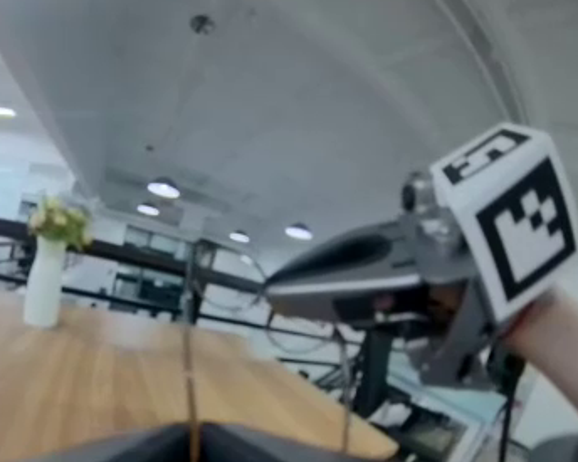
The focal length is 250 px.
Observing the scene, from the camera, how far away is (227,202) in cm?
650.5

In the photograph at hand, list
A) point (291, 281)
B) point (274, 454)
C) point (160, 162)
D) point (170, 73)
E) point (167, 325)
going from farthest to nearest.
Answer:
point (160, 162) → point (170, 73) → point (167, 325) → point (291, 281) → point (274, 454)

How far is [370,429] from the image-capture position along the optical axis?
1.672ft

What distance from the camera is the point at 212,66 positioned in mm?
3007

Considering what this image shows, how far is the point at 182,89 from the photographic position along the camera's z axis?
3294mm

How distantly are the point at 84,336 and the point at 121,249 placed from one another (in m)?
0.495

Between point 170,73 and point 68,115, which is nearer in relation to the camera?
point 68,115

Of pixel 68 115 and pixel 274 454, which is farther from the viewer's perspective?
pixel 68 115

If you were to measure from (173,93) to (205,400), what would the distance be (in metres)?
4.001

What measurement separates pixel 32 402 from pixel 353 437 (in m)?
0.608

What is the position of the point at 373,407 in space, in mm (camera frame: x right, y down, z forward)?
(493, 839, 1134)

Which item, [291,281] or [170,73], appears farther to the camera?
[170,73]

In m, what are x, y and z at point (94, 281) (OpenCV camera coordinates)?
(-4.963, 1.120, 5.179)

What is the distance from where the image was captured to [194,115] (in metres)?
3.798

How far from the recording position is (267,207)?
661.8 centimetres

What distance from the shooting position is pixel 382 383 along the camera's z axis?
3.914 feet

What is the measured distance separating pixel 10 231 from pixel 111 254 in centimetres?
43.1

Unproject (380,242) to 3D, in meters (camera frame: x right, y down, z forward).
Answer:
(0.065, 0.007, 0.190)

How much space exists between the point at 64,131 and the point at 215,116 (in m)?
2.237

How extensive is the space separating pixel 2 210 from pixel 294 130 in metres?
5.330

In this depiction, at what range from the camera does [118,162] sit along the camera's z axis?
4734 millimetres

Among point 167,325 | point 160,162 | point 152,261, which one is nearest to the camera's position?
point 167,325

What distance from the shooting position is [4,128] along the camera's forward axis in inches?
109.56
